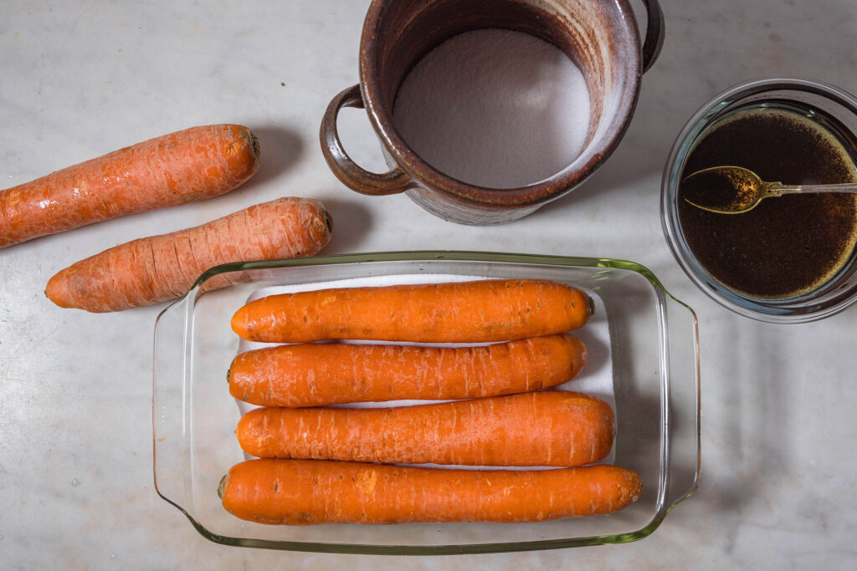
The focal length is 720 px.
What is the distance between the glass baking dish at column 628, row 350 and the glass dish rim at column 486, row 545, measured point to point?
Around 4.7 inches.
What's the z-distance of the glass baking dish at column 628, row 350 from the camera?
Around 14.3 inches.
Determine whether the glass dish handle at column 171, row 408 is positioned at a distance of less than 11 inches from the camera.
No.
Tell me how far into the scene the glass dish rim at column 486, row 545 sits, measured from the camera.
Around 13.5 inches.
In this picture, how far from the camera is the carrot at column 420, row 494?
Around 13.7 inches.
